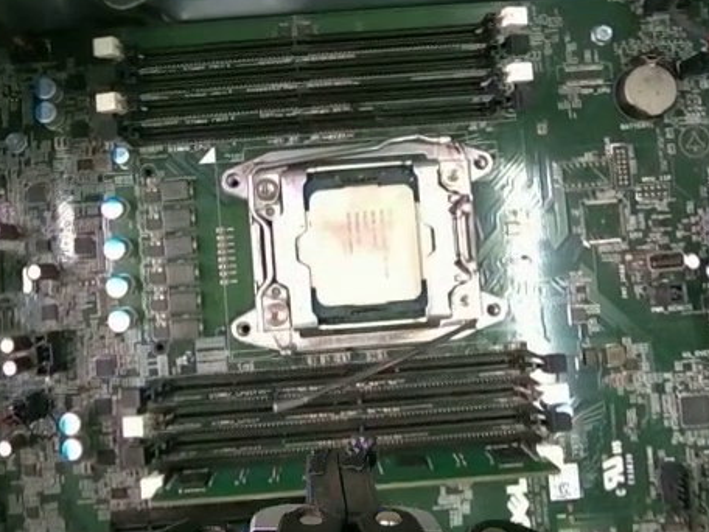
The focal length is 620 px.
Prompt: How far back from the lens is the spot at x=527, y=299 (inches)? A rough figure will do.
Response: 10 in, roughly.

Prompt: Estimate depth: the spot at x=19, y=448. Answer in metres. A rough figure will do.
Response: It's about 0.22 m away.

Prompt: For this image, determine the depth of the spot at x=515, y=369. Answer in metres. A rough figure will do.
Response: About 0.24 m from the camera.

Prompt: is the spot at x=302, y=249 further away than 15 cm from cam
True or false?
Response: true

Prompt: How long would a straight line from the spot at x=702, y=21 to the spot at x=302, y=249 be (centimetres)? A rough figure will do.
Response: Close to 18 cm.

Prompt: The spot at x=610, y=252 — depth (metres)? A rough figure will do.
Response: I'd say 0.25 m.

